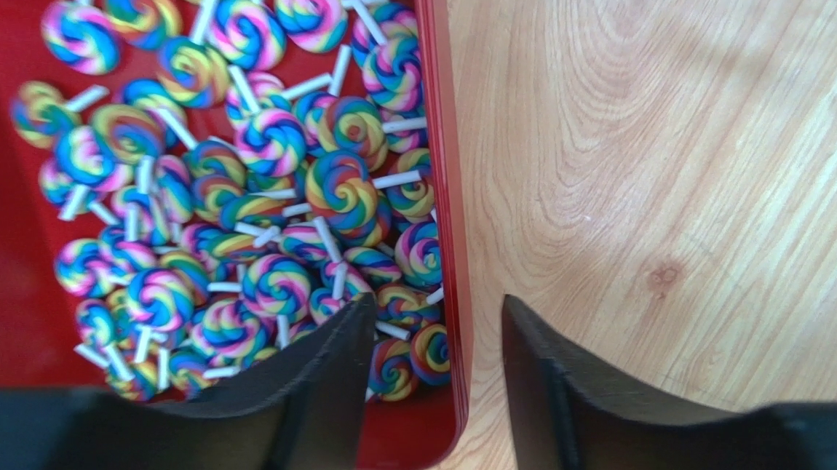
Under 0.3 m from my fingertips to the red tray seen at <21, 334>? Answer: Yes.
